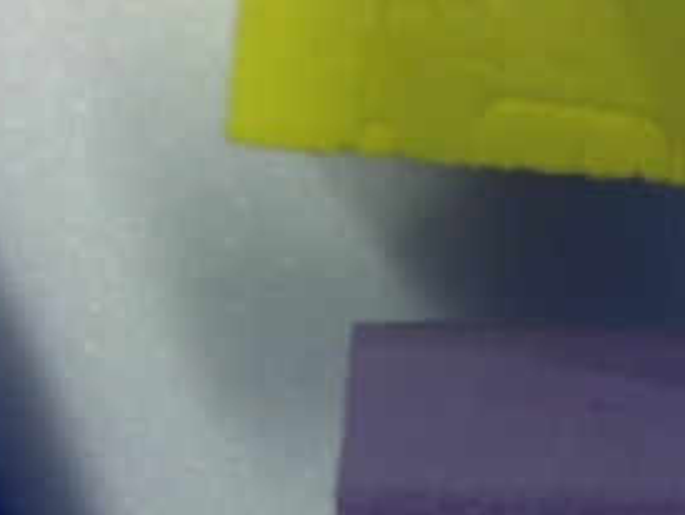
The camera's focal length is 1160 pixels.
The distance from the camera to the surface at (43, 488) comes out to two hundred four millimetres.
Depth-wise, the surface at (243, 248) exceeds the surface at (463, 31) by sixty-nine millimetres.
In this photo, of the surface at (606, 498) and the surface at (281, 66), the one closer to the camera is the surface at (606, 498).
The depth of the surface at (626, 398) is one hundred twenty-five millimetres.
